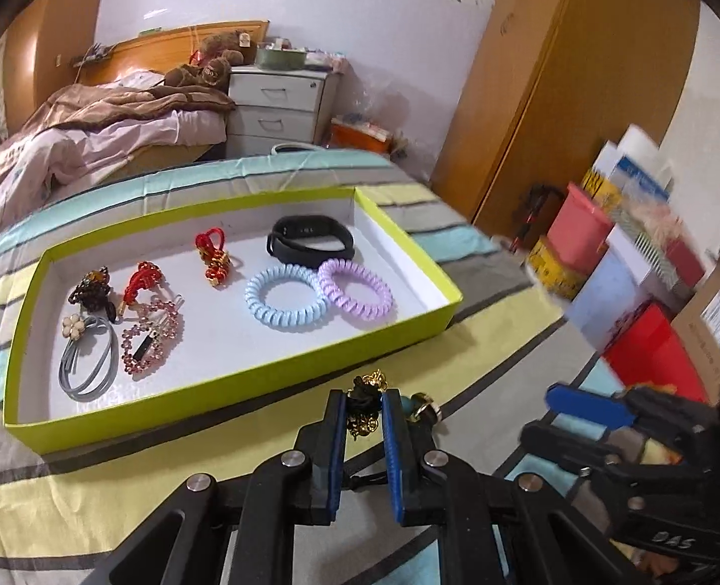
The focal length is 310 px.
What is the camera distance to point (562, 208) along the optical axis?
0.80 metres

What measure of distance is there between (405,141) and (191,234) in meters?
1.51

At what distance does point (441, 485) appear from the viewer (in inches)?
2.63

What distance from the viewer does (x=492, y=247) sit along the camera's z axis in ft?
1.03

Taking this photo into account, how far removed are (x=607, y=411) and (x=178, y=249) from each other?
31.2cm

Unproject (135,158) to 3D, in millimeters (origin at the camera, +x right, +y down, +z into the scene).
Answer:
(-638, -400, 652)

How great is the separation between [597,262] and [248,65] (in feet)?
4.78

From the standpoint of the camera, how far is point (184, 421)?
125mm

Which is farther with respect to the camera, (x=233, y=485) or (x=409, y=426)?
(x=409, y=426)

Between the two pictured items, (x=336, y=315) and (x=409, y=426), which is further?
(x=336, y=315)

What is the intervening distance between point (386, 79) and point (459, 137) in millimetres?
501

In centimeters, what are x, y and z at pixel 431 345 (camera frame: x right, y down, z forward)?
(4.7, 3.5, 19.9)

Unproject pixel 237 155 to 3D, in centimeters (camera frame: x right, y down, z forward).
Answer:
(-52.7, -60.5, 117.4)

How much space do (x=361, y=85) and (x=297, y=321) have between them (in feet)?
5.01

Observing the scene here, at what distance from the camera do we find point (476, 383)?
183 millimetres

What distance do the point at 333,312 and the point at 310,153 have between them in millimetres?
285

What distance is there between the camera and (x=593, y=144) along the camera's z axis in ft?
2.27

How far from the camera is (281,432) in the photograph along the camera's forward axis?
0.14 meters

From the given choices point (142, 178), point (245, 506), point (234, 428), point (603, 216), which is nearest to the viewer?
point (245, 506)

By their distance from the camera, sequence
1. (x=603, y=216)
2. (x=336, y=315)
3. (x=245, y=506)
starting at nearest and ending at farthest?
(x=245, y=506)
(x=336, y=315)
(x=603, y=216)

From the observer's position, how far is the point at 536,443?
115 millimetres

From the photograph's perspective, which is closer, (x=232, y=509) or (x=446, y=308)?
(x=232, y=509)

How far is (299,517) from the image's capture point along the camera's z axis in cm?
6.2
